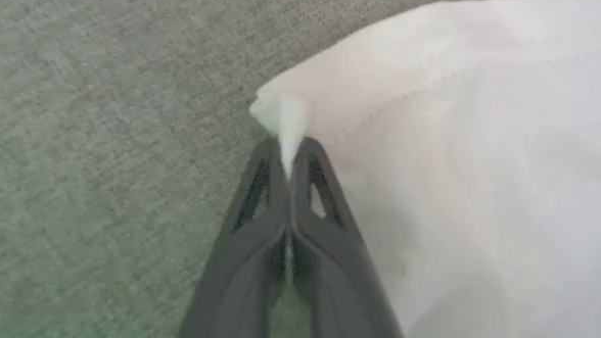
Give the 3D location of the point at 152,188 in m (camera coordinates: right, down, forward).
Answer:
(-0.031, 0.004, 0.107)

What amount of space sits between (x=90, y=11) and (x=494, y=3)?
3.95 inches

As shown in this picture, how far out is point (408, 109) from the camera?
0.117 meters

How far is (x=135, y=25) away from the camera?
112 millimetres

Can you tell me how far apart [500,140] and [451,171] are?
0.050 ft

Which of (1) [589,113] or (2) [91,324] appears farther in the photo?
(1) [589,113]

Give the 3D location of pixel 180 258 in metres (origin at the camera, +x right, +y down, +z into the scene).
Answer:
(-0.024, 0.018, 0.106)

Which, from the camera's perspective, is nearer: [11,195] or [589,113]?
[11,195]

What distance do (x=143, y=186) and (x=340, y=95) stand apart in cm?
4.7

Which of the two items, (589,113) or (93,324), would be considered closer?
(93,324)

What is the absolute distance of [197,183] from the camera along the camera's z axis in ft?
0.357

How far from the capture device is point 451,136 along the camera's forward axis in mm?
117

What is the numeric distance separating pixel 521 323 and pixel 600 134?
0.051 m

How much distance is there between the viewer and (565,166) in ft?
0.391

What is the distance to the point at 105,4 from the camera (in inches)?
4.41

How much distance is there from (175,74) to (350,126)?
0.135ft

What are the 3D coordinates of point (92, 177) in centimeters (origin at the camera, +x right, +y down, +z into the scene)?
(-4.3, 0.2, 10.5)

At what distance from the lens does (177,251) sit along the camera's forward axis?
10.6 centimetres

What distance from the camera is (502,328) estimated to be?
0.110m

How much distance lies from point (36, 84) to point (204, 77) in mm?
35

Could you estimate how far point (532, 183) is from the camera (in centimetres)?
11.7
